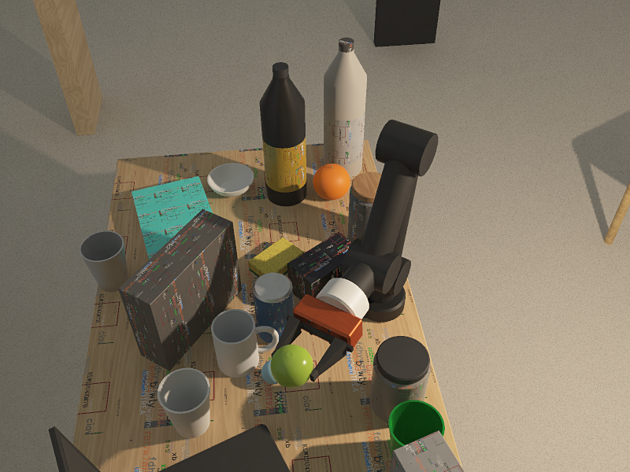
(1) Compute the depth of the spot at (84,293) in camera coordinates. [metres] Answer in JSON.
Solution: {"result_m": 2.05}
(2) From the camera's point of view, which is nearer: the cup seen at (108,268) or the bowl seen at (231,179)? Answer in JSON.
Solution: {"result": "cup"}
(3) What's nearer the camera in this picture, the bottle seen at (283,139) or the spot at (105,178)? Answer in JSON.
Solution: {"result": "bottle seen at (283,139)"}
